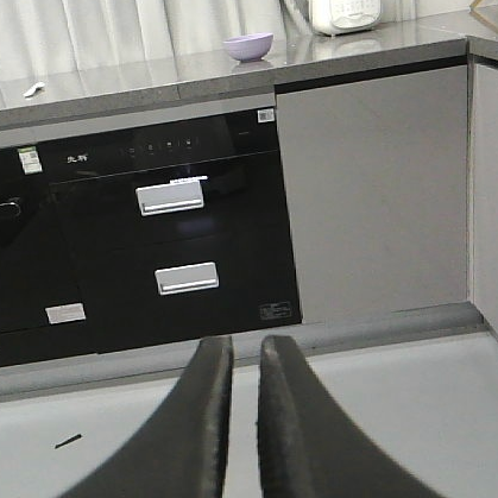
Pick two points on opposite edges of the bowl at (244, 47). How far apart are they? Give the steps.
Actual span ≈ 11.5 cm
Opposite edges: (227, 50), (271, 44)
Span in pixels = sqrt((271 - 227)^2 + (50 - 44)^2) = 44 px
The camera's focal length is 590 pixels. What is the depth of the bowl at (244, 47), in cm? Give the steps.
Depth = focal length * actual span / span in pixels = 590 * 11.5 / 44 = 154.2 cm
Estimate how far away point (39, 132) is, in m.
1.418
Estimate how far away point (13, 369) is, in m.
1.690
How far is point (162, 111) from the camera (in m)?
1.407
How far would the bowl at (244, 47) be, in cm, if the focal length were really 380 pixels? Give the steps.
Depth = focal length * actual span / span in pixels = 380 * 11.5 / 44 = 99.3 cm
